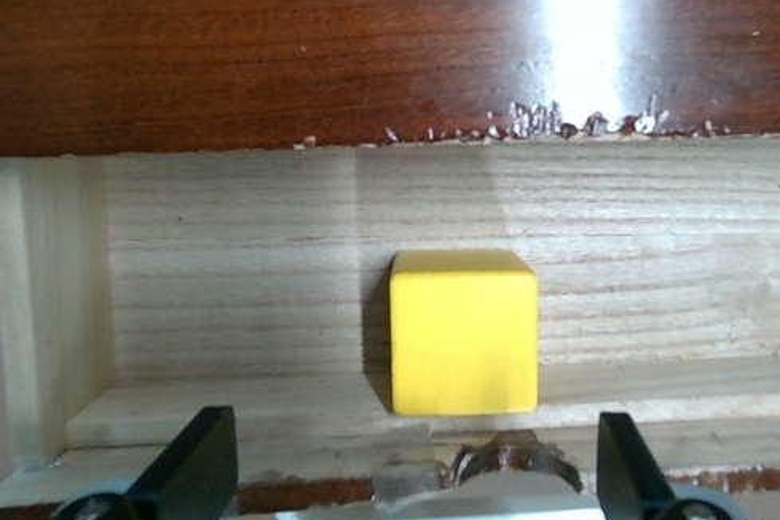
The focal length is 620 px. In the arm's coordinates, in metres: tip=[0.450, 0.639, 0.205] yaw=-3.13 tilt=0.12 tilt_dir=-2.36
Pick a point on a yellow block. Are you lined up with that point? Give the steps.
Yellow block: pixel (464, 303)
Going straight down, the gripper lands at: (419, 374)
Offset right in the image: about 0.016 m
Offset up in the image: about 0.024 m
Image right, in the arm's axes = (cos(yaw), sin(yaw)) = (cos(-3.13), sin(-3.13)) = (-1.000, -0.012)
Image up, in the arm's axes = (-sin(yaw), cos(yaw)) = (0.012, -1.000)
Move = offset right * image right + offset up * image up = 0.016 * (-1.000, -0.012) + 0.024 * (0.012, -1.000) = (-0.016, -0.024) m
Goal = tip + move = (0.450, 0.639) + (-0.016, -0.024) = (0.434, 0.615) m
Length of the move = sqrt((-0.016)^2 + (-0.024)^2) = 0.029 m
Lined up (within 0.02 m)? 0.029 >= 0.02, so no
